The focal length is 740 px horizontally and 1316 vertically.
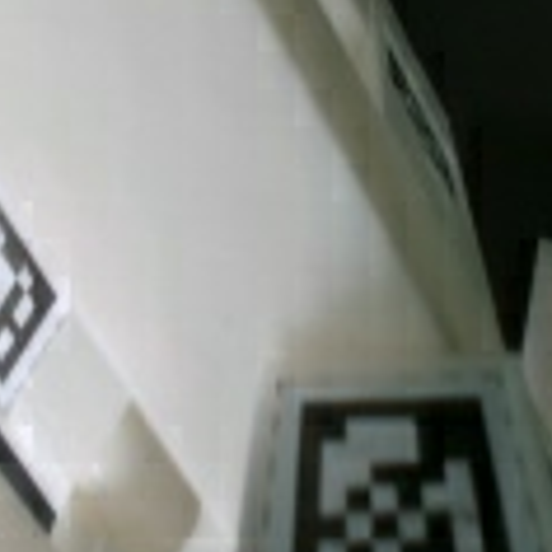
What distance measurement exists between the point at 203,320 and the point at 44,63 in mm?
23

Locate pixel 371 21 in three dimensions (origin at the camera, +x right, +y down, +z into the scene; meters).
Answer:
(0.020, -0.029, 0.149)

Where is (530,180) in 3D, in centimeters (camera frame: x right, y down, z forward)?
(6.5, -1.4, 18.3)

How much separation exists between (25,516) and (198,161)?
2.52 inches

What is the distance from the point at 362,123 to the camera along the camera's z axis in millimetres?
91

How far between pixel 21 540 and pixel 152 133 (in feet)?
0.203

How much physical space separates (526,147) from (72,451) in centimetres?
11.7

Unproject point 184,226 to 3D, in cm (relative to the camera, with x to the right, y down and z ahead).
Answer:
(-1.0, -0.3, 8.2)

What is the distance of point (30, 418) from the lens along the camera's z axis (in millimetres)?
174

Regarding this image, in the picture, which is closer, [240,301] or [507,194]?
[240,301]

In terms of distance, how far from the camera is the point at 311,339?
8.3 cm

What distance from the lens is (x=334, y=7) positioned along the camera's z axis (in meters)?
0.142

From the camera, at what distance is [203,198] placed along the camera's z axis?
8.1cm

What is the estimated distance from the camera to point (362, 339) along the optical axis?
8.2 cm

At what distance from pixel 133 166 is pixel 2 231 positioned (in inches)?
3.73

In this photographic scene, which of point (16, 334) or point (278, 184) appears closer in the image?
point (278, 184)

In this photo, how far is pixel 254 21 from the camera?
76mm

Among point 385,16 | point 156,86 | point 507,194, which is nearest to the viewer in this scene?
point 156,86

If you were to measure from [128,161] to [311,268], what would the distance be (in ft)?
0.068

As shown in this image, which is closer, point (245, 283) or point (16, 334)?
point (245, 283)

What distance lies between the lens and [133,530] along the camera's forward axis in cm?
16.5

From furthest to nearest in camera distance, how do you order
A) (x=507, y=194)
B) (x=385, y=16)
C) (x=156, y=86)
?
(x=507, y=194) > (x=385, y=16) > (x=156, y=86)

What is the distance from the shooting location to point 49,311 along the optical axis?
0.552 ft
